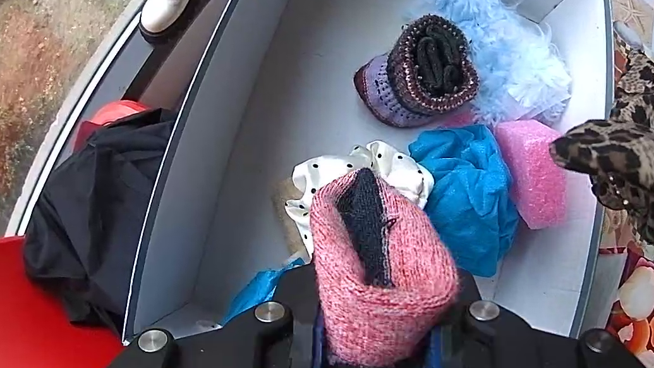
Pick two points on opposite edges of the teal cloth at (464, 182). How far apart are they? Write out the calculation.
Physical size ≈ 8.7 cm
Edges: (450, 129), (490, 276)
Size in pixels = √((490 - 450)² + (276 - 129)²) = 152 px
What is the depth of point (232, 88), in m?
0.205
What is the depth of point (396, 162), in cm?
19.4
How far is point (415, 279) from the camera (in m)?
0.083
